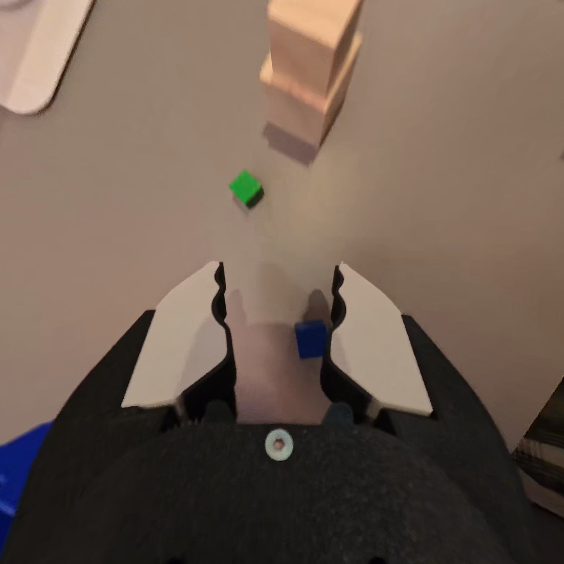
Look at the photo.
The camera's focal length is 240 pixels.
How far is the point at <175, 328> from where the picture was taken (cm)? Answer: The point at <175, 328> is at a depth of 8.1cm.
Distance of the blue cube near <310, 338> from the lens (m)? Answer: From the viewpoint of this photo, the blue cube near <310, 338> is 0.192m away.
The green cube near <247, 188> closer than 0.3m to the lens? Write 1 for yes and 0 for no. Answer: 1
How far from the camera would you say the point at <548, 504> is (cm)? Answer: Seen from the camera, the point at <548, 504> lies at a depth of 29.9cm.
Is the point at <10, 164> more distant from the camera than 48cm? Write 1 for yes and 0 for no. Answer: 0
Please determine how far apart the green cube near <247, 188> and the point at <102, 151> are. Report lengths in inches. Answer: Taking depth into account, the green cube near <247, 188> and the point at <102, 151> are 5.7in apart.
